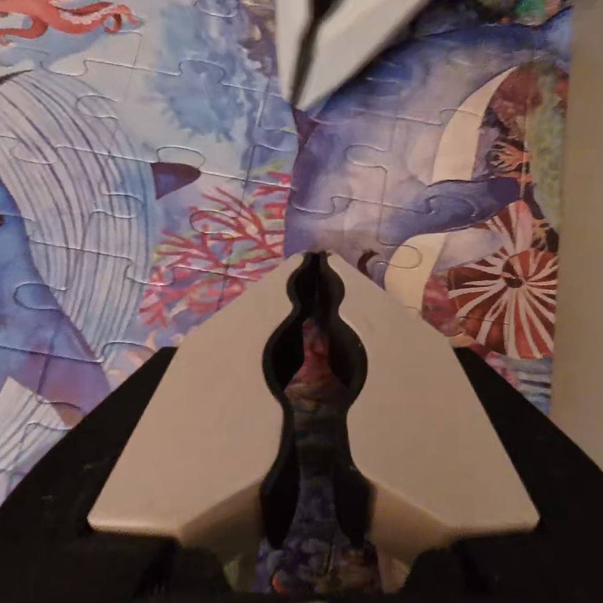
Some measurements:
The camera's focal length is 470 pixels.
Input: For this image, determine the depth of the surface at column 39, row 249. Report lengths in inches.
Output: ~6.1 inches.
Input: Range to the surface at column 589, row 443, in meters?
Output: ~0.141 meters.
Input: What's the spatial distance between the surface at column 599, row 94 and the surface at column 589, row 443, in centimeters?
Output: ~12.7 centimeters.
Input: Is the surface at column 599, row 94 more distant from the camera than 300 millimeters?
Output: Nope.
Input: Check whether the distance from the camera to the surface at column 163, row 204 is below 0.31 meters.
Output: Yep.
